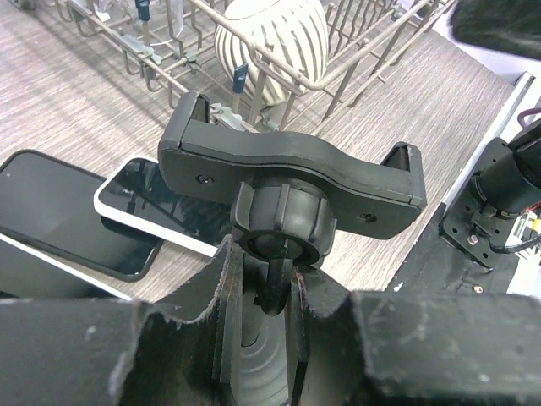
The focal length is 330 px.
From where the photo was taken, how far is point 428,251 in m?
0.349

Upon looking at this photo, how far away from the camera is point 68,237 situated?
0.264m

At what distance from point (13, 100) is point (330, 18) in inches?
16.72

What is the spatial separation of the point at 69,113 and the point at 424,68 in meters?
0.479

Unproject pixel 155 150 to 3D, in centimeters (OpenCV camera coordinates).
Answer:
(-11.6, -5.4, 33.0)

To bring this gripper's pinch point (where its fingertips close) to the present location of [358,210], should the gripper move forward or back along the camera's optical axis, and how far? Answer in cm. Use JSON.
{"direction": "back", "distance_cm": 5.3}

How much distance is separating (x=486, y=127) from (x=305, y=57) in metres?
0.344

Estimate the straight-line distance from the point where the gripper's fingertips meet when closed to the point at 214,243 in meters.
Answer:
0.139

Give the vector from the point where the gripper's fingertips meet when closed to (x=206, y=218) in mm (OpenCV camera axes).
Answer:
(-53, -6, 139)

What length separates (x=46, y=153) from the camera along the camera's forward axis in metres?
0.303

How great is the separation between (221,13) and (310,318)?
0.466 meters

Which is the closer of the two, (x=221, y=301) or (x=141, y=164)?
(x=221, y=301)

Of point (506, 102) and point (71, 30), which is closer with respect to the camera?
point (71, 30)

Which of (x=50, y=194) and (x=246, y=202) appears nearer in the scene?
(x=246, y=202)

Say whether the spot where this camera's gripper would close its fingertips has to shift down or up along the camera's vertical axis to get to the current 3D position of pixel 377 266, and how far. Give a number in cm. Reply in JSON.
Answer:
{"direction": "down", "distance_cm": 4.2}

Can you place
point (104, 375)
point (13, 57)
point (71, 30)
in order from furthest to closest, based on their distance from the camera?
point (71, 30)
point (13, 57)
point (104, 375)

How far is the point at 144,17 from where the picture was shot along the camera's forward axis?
0.257 m

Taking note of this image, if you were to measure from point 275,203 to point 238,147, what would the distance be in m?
0.018

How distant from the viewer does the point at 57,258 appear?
0.257m

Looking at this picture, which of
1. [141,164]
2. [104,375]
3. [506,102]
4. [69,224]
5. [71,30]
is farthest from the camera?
[506,102]

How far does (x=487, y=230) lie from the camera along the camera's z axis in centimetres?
36.7

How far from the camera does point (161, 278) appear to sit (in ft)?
0.902

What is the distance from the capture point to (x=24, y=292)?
23.9 centimetres

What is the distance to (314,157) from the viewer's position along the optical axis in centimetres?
8.6

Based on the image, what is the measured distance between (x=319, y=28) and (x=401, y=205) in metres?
0.226

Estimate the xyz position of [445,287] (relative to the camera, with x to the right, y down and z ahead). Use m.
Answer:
(0.176, 0.083, 0.333)

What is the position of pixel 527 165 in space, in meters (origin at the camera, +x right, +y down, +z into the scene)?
(0.260, -0.040, 0.332)
